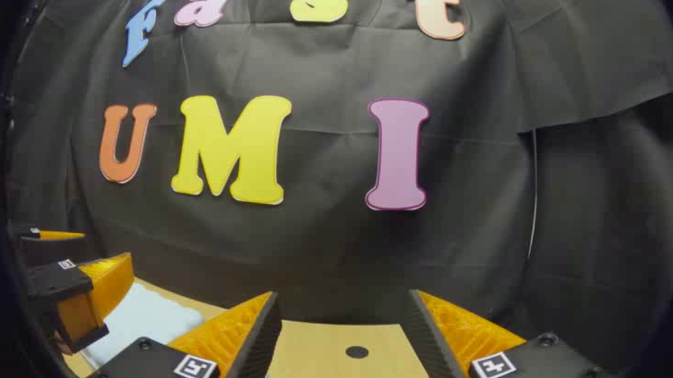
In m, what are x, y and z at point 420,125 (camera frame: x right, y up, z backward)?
(0.225, 0.193, -0.776)

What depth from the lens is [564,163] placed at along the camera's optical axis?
0.716 m

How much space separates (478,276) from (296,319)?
559mm

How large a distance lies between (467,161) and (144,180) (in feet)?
3.233

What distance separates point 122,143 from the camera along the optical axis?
82.9 centimetres

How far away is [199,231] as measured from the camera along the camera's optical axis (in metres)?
0.811

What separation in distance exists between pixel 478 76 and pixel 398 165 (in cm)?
43.1

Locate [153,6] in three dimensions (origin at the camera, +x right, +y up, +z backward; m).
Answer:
(-0.747, 0.839, -0.846)

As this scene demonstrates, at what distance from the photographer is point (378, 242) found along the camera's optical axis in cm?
79.0

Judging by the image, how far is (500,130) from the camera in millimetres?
818

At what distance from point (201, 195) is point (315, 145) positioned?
0.363 metres

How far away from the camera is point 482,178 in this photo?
2.648ft

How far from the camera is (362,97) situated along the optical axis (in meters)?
0.781

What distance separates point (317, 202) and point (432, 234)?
331 millimetres

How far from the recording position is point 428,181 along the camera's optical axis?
79.0 cm

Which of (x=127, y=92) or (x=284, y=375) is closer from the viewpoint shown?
(x=284, y=375)

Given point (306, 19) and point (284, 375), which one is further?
point (306, 19)

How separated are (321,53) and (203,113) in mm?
398

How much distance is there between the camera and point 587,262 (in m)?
0.593

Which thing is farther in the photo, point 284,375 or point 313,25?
point 313,25

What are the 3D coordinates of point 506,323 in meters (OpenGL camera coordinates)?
(0.581, -0.523, -0.826)
